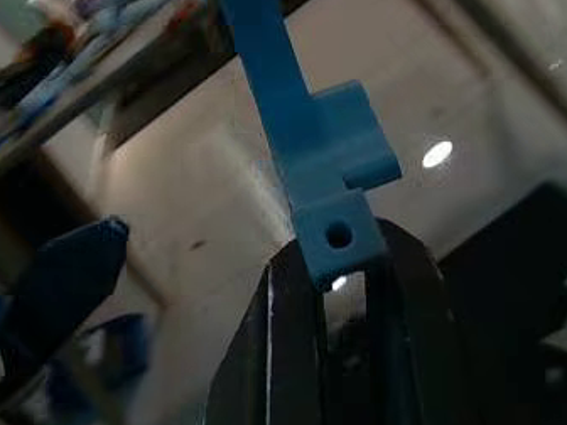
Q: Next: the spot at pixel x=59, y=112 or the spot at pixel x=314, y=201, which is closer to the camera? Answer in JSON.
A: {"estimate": "spot at pixel x=314, y=201"}
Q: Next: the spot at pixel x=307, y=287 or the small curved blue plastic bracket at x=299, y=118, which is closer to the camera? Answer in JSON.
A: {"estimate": "spot at pixel x=307, y=287"}
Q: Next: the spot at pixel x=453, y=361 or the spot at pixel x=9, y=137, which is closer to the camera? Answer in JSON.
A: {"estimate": "spot at pixel x=453, y=361"}
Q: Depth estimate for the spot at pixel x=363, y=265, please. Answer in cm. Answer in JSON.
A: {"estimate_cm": 9.5}
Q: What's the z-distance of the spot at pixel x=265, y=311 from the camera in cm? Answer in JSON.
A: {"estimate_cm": 9.0}
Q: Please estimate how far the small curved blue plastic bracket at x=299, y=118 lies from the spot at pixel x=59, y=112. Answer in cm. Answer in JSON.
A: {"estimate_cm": 107.9}
